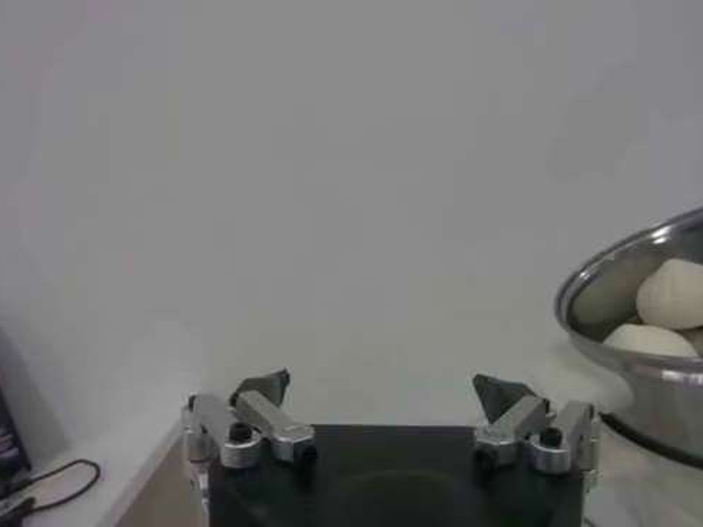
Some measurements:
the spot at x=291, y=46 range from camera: 64.1 cm.
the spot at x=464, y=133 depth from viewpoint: 63.4 cm.
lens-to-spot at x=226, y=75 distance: 65.3 cm.
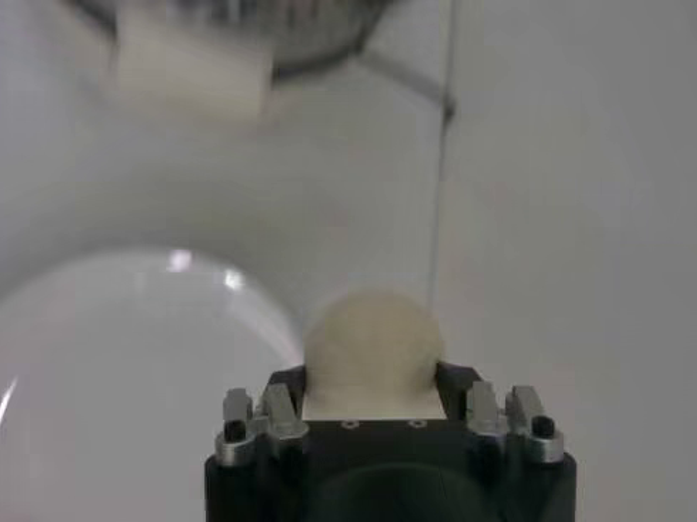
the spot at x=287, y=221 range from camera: 50.9 cm.
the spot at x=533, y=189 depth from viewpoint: 66.0 cm.
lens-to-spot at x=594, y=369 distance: 70.7 cm.
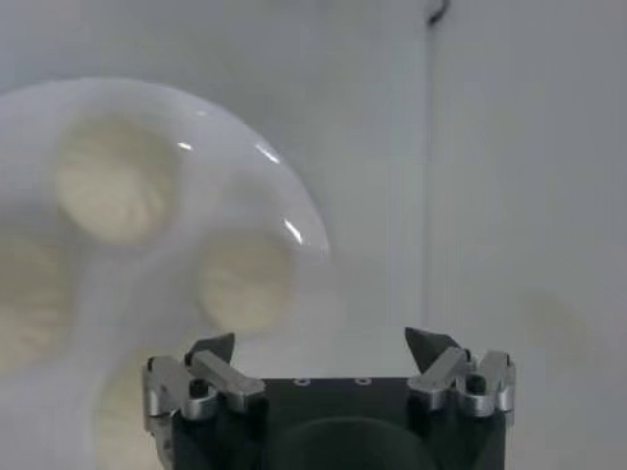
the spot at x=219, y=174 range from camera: 34.0 cm.
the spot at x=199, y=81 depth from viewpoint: 35.4 cm.
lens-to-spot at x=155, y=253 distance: 30.8 cm.
